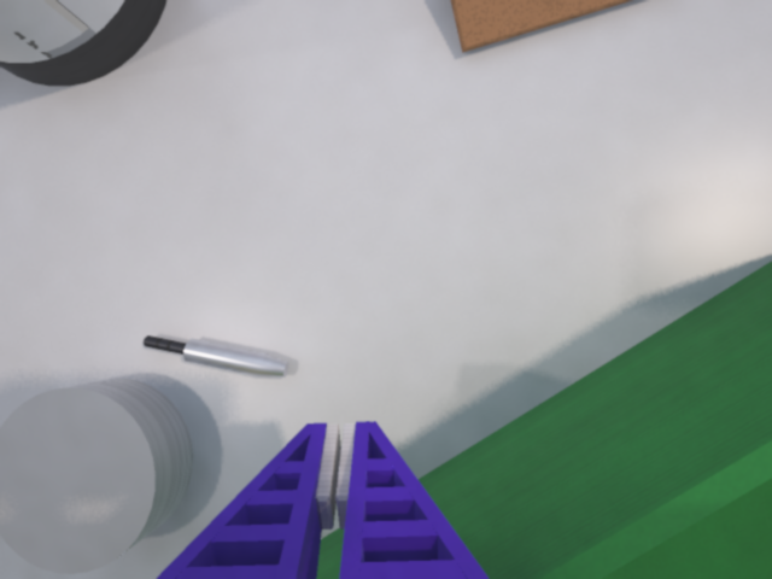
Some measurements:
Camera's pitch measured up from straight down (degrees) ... 7
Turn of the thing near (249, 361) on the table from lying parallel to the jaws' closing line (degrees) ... 13
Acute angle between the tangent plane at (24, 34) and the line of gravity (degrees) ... 0
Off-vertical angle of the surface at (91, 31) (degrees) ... 1
